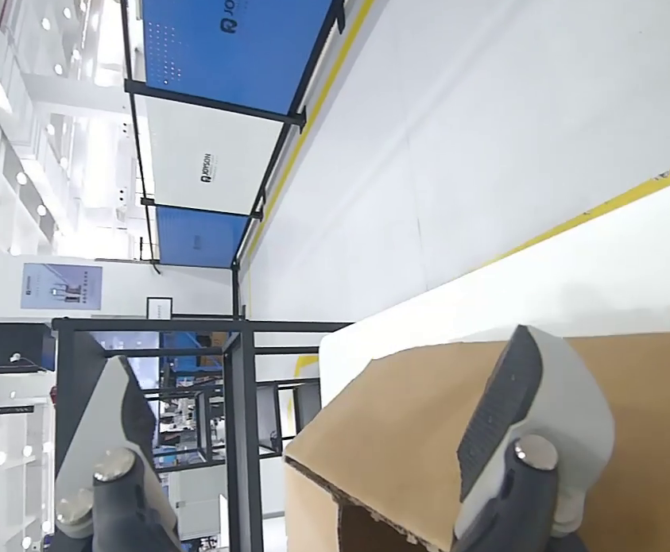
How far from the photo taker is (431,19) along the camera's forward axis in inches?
62.53

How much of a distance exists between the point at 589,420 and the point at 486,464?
0.022m

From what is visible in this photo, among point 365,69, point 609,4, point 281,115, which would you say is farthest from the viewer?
point 281,115

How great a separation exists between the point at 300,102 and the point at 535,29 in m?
1.922

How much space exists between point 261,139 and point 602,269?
123.39 inches

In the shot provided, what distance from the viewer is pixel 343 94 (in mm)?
2332

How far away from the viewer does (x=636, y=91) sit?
846 millimetres

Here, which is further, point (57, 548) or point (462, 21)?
point (462, 21)

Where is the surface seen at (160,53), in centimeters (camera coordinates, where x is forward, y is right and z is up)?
(232.6, -102.2, 128.9)

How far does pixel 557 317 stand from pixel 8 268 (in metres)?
4.178

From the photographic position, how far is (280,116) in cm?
286.9

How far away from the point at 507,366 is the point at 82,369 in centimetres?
88.5

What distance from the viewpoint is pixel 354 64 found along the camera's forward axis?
2.228 meters

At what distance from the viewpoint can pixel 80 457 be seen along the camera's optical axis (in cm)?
8.0

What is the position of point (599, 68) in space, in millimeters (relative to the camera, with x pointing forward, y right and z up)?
(932, 635, 499)

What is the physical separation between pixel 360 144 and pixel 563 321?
197.1cm

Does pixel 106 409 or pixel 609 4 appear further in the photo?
pixel 609 4

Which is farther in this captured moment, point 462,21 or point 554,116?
point 462,21

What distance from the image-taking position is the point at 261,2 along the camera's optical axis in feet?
7.035

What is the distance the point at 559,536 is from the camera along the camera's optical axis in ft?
0.239

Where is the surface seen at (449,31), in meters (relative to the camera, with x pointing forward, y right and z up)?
(1.481, 0.422, 0.903)

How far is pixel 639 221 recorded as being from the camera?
8.32 inches

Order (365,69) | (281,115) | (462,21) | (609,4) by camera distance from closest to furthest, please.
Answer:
(609,4) < (462,21) < (365,69) < (281,115)
